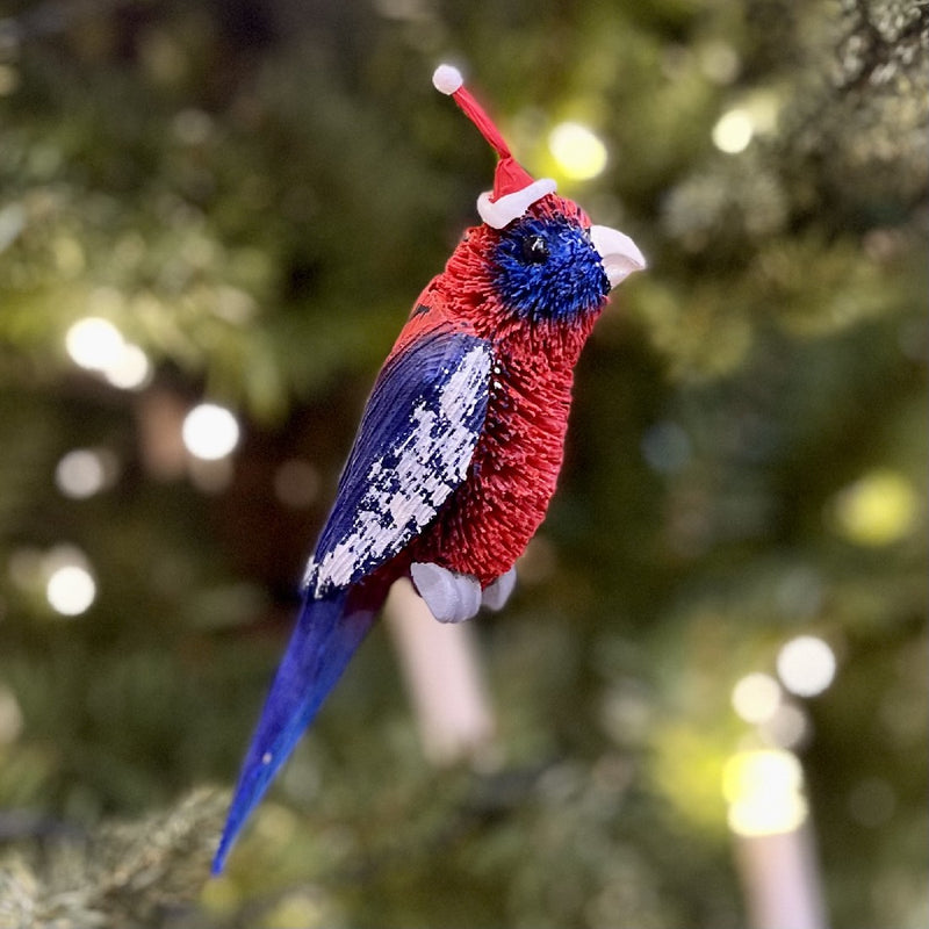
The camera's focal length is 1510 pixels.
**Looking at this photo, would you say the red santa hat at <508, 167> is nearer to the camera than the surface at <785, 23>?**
Yes.

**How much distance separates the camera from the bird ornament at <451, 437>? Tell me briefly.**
Its depth is about 293 mm.

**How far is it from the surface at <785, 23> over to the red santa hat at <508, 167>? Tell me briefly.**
Somewhere around 143 mm.

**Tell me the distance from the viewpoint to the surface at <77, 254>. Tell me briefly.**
Roughly 405 mm from the viewpoint.

